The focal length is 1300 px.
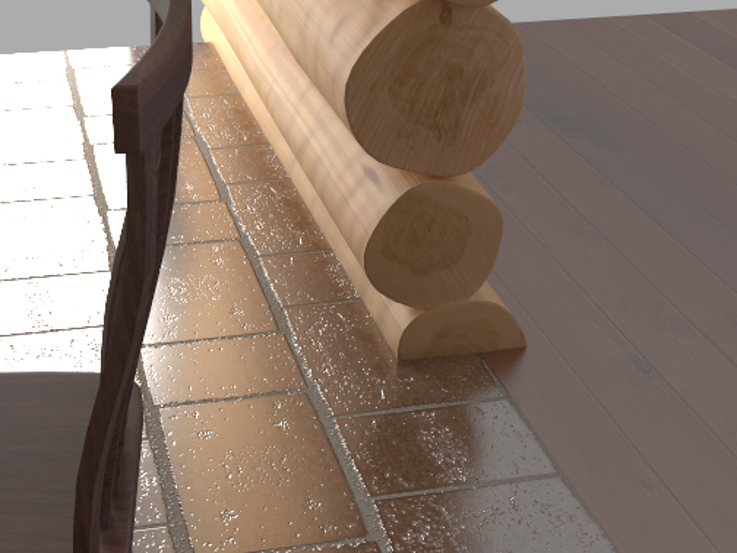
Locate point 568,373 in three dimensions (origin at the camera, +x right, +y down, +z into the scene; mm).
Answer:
(466, 229, 3103)

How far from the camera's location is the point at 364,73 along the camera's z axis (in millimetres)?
2764

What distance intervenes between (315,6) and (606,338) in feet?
3.54

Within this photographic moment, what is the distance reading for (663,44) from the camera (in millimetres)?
5456

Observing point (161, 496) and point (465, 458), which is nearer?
point (161, 496)

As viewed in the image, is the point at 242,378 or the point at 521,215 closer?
the point at 242,378

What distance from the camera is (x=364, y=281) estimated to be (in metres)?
3.37

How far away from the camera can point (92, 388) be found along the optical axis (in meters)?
1.39

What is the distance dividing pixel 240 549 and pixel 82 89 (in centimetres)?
273

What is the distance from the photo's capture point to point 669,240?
3.78 metres

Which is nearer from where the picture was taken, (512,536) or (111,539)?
(111,539)

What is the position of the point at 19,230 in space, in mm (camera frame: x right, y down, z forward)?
(-1009, -133, 3686)

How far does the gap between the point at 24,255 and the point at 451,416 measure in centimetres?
135

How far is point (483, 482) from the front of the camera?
2707 millimetres

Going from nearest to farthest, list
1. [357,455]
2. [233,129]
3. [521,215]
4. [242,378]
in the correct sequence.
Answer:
[357,455] → [242,378] → [521,215] → [233,129]

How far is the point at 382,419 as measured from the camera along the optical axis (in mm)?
2899

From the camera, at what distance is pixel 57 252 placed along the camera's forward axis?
357cm

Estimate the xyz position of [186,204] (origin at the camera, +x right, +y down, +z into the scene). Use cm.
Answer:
(-55, -22, 389)

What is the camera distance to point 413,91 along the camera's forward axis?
281 cm

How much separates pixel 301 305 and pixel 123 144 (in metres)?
2.47

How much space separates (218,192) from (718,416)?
5.55 ft

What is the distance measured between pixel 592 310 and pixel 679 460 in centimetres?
65

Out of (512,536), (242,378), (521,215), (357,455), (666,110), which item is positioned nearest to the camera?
(512,536)
